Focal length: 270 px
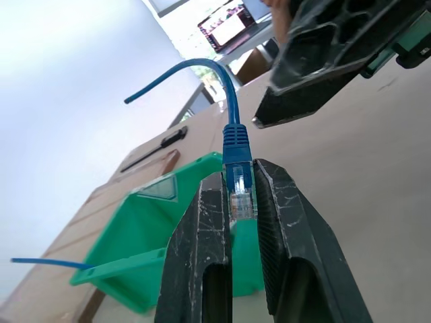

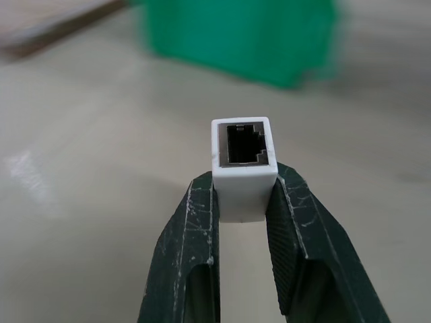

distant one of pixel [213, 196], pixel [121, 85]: pixel [121, 85]
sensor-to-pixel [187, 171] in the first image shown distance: 27.4 cm
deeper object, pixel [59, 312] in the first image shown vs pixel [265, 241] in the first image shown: pixel [59, 312] in the first image shown
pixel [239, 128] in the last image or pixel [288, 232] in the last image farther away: pixel [239, 128] in the last image
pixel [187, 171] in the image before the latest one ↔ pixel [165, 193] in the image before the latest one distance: 4.6 cm
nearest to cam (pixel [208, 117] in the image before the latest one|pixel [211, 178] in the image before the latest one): pixel [211, 178] in the image before the latest one
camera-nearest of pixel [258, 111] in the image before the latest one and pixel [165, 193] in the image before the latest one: pixel [258, 111] in the image before the latest one
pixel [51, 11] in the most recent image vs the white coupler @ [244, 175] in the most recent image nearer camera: the white coupler @ [244, 175] in the most recent image
